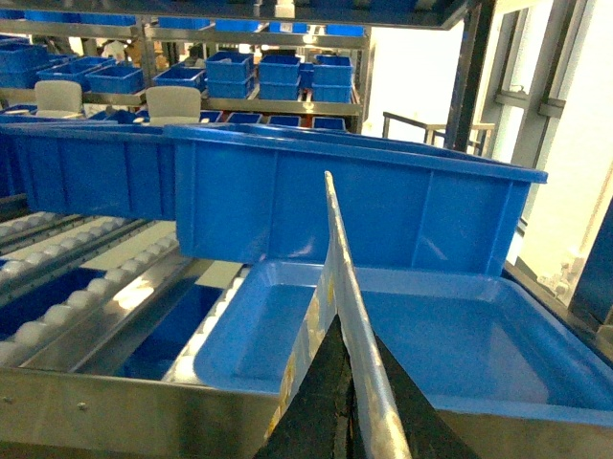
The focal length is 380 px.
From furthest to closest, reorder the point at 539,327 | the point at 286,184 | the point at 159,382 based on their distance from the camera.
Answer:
1. the point at 286,184
2. the point at 539,327
3. the point at 159,382

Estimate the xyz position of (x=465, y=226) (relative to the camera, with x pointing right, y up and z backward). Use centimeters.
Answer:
(19.6, 1.7, -49.8)

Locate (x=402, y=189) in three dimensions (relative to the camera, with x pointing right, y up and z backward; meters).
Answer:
(0.110, 0.062, -0.480)

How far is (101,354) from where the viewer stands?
344mm

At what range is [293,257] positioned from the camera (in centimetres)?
51.3

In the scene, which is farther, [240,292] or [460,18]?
[460,18]

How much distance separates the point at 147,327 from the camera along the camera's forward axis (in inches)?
15.91

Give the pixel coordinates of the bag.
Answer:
(330,277)

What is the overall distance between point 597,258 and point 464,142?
1.806ft

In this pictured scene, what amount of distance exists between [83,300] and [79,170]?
0.412 m

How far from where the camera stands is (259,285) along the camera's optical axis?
18.01 inches

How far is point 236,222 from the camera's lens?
499 mm

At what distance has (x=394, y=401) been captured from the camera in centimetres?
6.8

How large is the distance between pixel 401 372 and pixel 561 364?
1.224 feet

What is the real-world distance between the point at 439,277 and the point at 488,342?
110mm

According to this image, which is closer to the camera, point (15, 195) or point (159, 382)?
point (159, 382)

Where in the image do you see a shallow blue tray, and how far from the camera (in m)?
(461,336), 0.417 m

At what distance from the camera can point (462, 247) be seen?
0.507 metres

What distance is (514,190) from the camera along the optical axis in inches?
19.02
